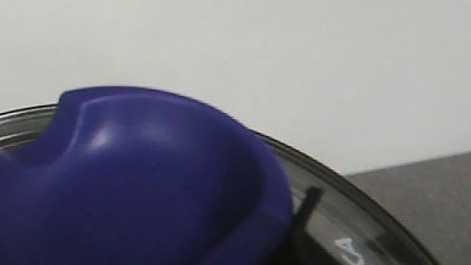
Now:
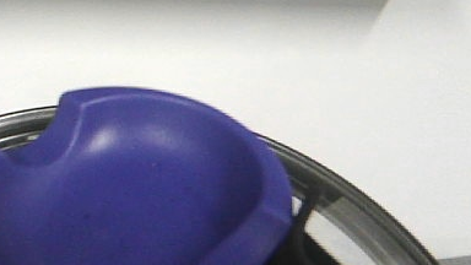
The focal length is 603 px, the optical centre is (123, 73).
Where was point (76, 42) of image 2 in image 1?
out of view
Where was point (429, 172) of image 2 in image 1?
[353, 72]
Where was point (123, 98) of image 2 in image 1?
moved
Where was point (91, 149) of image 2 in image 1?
moved
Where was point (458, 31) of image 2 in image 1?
out of view
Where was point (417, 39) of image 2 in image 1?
out of view
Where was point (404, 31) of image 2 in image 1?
out of view
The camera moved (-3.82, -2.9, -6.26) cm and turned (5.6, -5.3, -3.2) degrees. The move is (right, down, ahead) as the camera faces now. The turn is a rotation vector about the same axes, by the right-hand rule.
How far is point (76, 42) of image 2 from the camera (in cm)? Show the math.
In image 1: out of view, so can't triangulate
Estimated depth ≈ 42.8 cm
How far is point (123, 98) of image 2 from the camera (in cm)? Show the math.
In image 1: it moved, so can't triangulate
Estimated depth ≈ 13.1 cm
